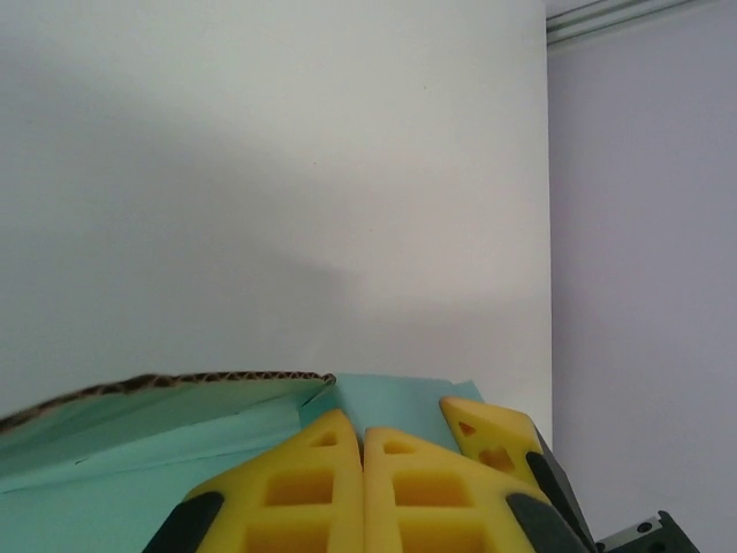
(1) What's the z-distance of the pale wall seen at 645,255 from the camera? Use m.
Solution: Around 0.620 m
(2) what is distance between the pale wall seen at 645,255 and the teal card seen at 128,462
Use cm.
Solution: Around 66.0 cm
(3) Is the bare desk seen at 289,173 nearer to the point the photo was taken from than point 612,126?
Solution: Yes
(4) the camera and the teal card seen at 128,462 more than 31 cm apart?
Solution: No
